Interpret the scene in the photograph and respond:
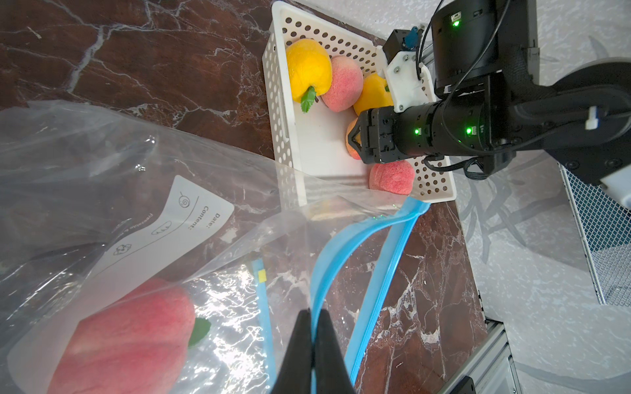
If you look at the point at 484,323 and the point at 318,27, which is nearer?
the point at 318,27

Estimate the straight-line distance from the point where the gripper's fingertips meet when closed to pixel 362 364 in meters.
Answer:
0.31

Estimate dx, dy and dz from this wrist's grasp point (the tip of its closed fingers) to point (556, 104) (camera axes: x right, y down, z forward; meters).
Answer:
(0.163, -0.108, 0.053)

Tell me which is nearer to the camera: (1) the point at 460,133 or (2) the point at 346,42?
(1) the point at 460,133

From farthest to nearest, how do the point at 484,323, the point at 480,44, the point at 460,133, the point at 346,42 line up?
the point at 484,323, the point at 346,42, the point at 460,133, the point at 480,44

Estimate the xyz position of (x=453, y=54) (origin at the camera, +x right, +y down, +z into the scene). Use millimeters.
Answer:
(119, -114, 190)

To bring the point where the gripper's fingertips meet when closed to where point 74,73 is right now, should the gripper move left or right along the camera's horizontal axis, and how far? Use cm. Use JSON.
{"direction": "left", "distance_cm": 24.1}

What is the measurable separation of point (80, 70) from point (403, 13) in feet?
2.01

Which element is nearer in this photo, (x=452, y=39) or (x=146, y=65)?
(x=452, y=39)

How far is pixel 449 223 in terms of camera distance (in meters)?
0.54

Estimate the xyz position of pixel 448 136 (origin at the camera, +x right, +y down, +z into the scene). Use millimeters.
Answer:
(131, -55, 217)

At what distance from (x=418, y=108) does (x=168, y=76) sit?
0.30m

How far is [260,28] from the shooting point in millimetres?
352

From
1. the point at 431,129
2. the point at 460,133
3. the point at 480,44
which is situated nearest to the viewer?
the point at 480,44

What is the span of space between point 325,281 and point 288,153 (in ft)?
0.66

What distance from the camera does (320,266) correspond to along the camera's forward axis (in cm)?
9.4

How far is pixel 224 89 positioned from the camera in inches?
11.86

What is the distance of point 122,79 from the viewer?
9.51 inches

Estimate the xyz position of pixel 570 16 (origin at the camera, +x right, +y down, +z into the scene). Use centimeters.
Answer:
(51.9, -34.1, 44.7)

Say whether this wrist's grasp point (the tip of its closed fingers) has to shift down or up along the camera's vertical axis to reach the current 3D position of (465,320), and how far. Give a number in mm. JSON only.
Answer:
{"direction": "down", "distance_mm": 214}

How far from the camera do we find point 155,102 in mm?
254

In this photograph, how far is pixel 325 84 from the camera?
0.33 m

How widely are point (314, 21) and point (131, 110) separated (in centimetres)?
25.2

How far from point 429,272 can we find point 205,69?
1.702 feet

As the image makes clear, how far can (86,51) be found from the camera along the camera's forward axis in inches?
9.05

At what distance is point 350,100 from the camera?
363mm

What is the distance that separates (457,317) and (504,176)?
34.5cm
